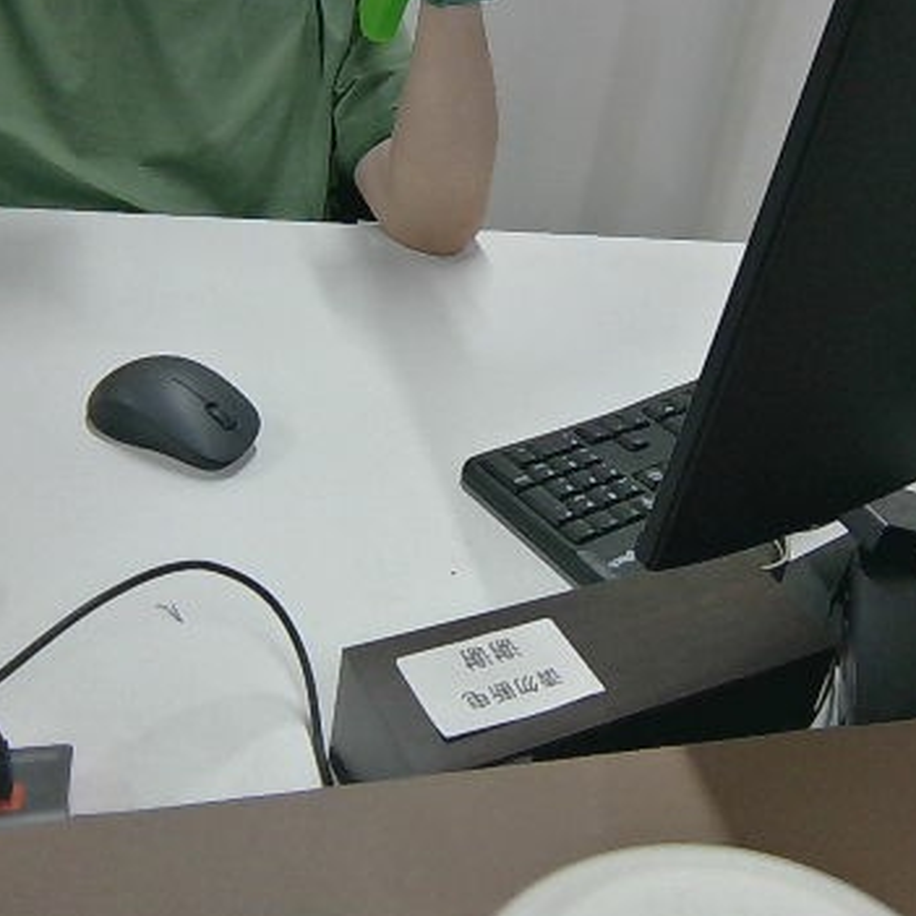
1. Suppose a robot drags the mouse a little to the left. Relative to the image, is that away from the centre or toward the centre?
away from the centre
2. Pushing the mouse leftward: does that bring it nearer the image centre?
no
